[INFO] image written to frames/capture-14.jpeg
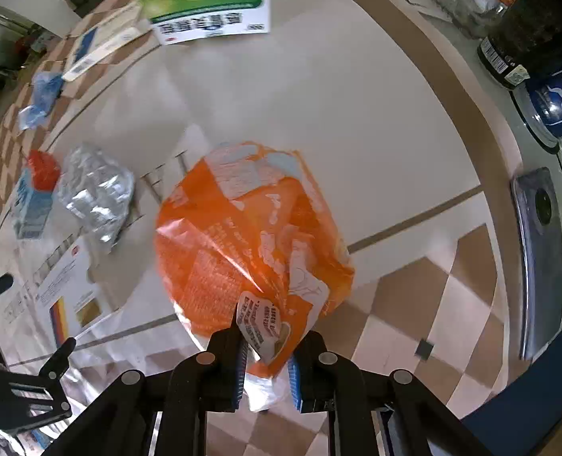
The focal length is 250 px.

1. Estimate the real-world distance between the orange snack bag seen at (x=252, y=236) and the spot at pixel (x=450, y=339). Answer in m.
Around 0.140 m, point to point.
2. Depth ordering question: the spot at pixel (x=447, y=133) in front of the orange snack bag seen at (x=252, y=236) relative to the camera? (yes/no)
No
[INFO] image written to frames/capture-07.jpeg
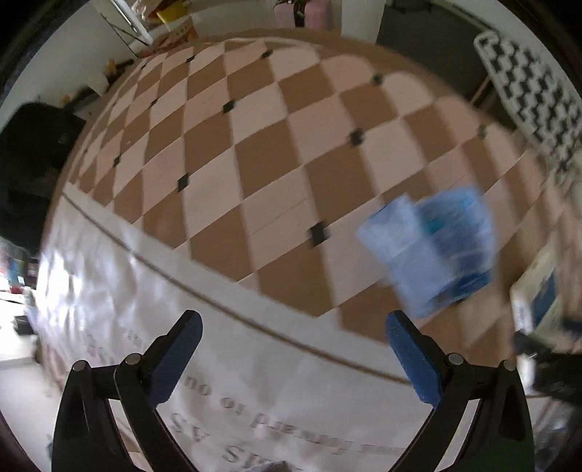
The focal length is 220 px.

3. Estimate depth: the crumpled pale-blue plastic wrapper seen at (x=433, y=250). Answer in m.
I'd estimate 0.149 m.
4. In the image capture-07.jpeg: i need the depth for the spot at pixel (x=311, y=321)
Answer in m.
I'd estimate 0.155 m.
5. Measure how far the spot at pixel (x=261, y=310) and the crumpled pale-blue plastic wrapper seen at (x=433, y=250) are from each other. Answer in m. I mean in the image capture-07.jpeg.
approx 0.140 m
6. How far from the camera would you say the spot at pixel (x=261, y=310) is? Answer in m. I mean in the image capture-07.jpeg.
It's about 0.160 m away.
